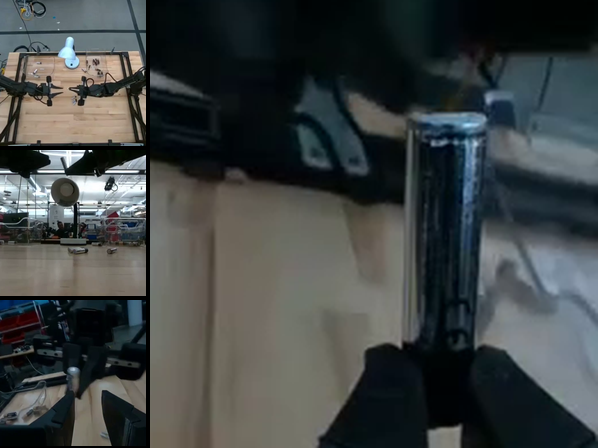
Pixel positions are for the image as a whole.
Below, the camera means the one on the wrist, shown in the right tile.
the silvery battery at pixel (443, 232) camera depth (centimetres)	9.9
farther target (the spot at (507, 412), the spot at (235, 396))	spot at (235, 396)
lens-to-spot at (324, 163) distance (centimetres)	54.0
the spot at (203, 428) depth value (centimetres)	34.1
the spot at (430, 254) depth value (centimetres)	10.0
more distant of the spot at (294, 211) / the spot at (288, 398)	spot at (294, 211)
